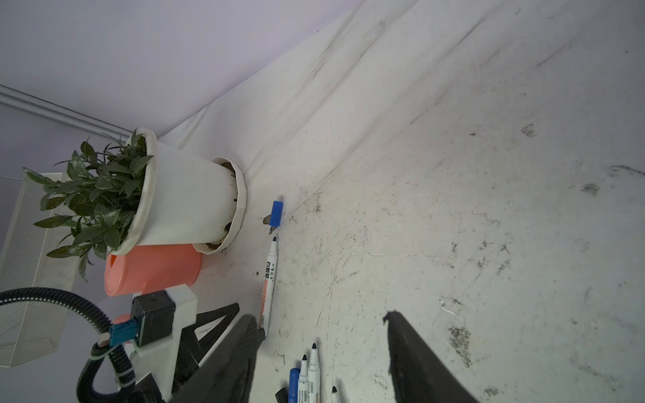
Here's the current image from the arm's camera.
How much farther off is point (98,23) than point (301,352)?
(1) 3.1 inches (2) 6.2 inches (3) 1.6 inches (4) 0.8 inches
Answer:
(1)
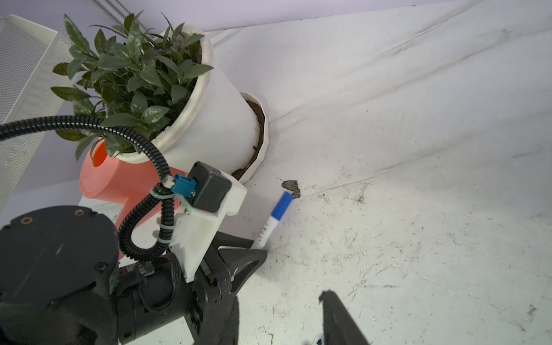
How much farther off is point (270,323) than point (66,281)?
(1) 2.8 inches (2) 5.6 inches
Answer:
(2)
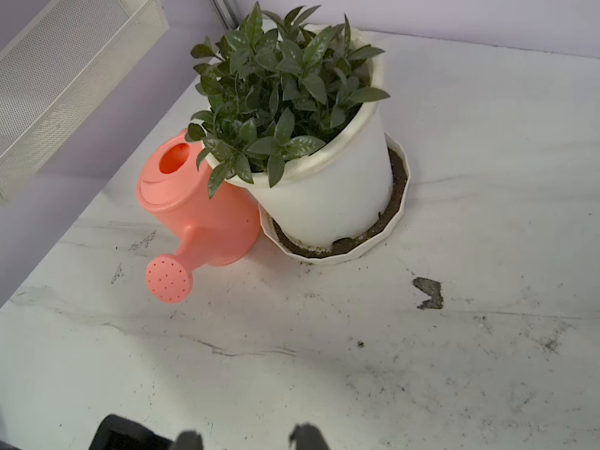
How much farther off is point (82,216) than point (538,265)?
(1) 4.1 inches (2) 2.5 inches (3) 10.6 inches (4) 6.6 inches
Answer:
(3)
